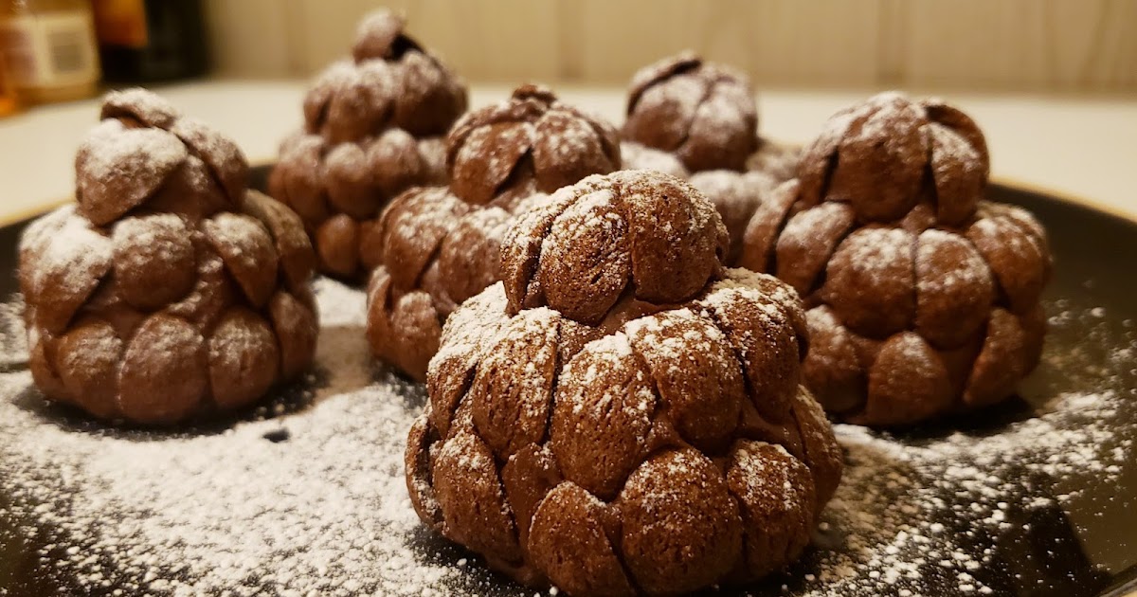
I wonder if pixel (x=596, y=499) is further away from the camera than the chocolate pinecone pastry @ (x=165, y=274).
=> No.
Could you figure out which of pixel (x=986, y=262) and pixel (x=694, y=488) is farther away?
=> Pixel (x=986, y=262).
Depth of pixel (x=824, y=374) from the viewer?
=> 29.1 centimeters.
